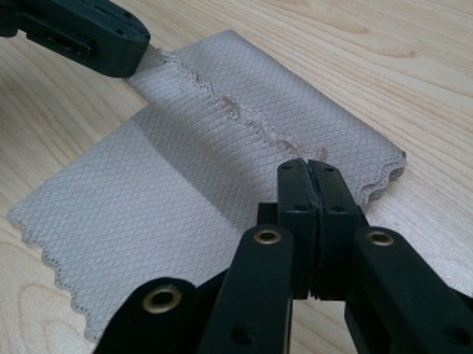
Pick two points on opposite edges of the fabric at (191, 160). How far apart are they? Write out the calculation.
Physical size ≈ 15.7 cm
Endpoints: (27, 242), (322, 95)
Size in pixels = √((322 - 27)² + (242 - 95)²) = 330 px
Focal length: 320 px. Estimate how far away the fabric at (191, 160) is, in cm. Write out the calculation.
Depth = focal length · physical size / size in pixels = 320 · 15.7 / 330 = 15.2 cm
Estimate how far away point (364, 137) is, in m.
0.140
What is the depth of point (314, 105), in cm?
15.4
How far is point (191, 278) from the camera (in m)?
0.130
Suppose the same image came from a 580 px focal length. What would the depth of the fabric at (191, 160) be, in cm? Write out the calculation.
Depth = focal length · physical size / size in pixels = 580 · 15.7 / 330 = 27.6 cm
